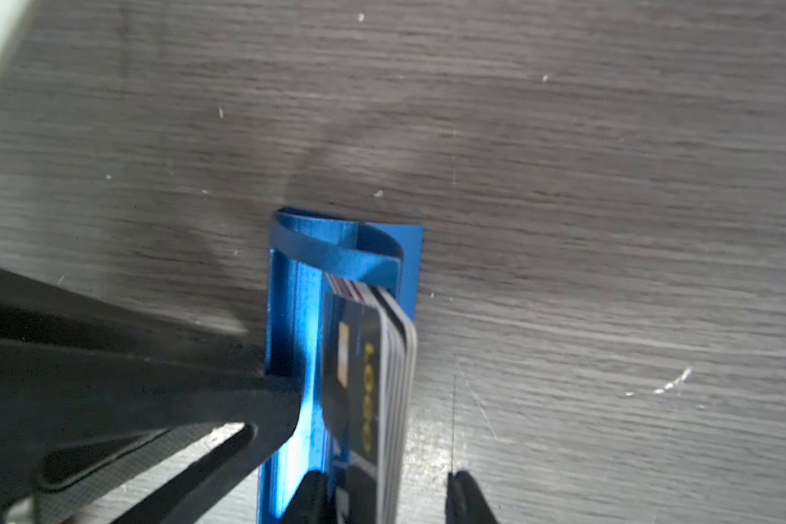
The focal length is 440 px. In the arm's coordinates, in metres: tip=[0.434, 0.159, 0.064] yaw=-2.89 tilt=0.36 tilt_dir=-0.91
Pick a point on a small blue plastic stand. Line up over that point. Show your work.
Small blue plastic stand: at (291, 319)
Where the gripper would land: (409, 490)
Gap right in the image ~ -0.039 m
Gap up in the image ~ 0.024 m
Image right, in the arm's axes = (cos(yaw), sin(yaw)) = (cos(-2.89), sin(-2.89)) = (-0.969, -0.249)
Image up, in the arm's axes = (-sin(yaw), cos(yaw)) = (0.249, -0.969)
Move = gap right * image right + gap up * image up = -0.039 * (-0.969, -0.249) + 0.024 * (0.249, -0.969) = (0.044, -0.014) m
Target = tip + move = (0.434, 0.159) + (0.044, -0.014) = (0.478, 0.145) m
Distance to move = sqrt(0.044**2 + (-0.014)**2) = 0.046 m
Lined up to begin with (within 0.02 m)? 0.046 >= 0.02, so no
